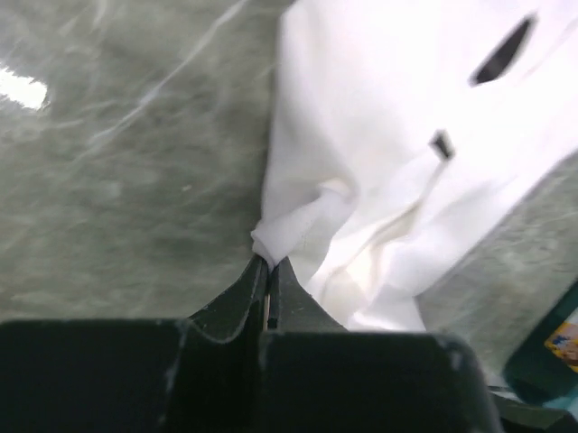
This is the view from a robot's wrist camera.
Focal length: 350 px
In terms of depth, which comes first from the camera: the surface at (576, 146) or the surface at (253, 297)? the surface at (253, 297)
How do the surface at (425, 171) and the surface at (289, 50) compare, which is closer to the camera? the surface at (289, 50)
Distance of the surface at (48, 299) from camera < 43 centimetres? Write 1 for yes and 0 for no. 1
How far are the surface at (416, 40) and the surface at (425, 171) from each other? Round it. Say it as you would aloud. nine centimetres
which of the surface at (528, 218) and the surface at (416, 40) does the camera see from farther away the surface at (528, 218)
